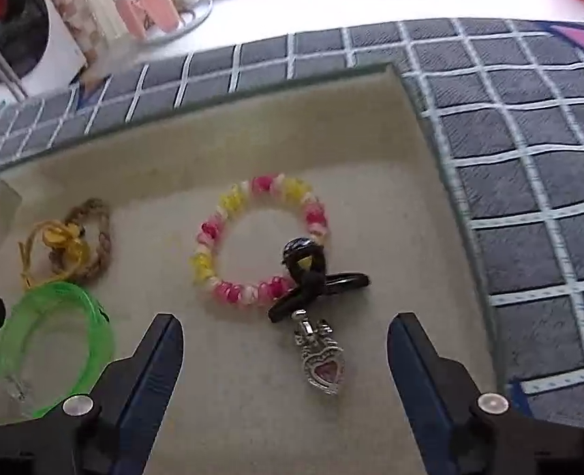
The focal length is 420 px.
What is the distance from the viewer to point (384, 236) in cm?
18.8

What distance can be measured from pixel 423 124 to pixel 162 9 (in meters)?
1.657

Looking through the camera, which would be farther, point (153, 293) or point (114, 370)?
point (153, 293)

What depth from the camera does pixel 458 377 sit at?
84 millimetres

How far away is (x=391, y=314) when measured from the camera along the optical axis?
167 mm

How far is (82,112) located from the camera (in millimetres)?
324

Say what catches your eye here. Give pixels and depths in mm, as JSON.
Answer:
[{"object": "black ribbon-like clasp", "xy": [309, 276], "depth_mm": 167}, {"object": "shallow recessed tray", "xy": [226, 133], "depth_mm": 231}, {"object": "pink stone", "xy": [324, 365], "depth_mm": 157}]

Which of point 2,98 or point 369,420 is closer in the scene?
point 369,420

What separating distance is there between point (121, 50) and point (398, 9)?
1.194 metres

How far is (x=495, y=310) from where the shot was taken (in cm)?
15.8

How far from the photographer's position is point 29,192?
0.261 metres

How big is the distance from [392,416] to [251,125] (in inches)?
6.51

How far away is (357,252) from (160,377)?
0.372 feet

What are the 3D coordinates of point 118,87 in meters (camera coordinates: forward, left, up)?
(0.327, 0.151, 0.130)

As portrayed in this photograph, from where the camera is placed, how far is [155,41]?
61.23 inches

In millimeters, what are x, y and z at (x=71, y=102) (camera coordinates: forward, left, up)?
(341, 207, 125)

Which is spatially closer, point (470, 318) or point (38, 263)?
point (470, 318)

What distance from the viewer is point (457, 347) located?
5.98 inches
